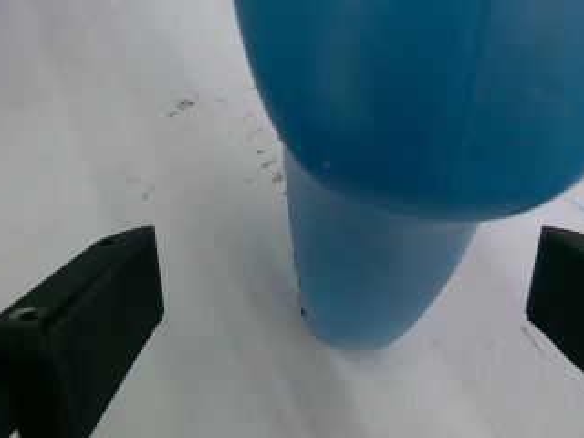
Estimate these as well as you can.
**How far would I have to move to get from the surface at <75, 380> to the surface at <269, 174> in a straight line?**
15.4 cm

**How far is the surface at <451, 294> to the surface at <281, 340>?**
7.9 cm

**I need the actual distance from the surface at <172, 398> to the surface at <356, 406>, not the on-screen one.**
7.7 cm

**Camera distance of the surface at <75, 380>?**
6.5 cm

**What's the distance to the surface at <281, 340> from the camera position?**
17.5 cm

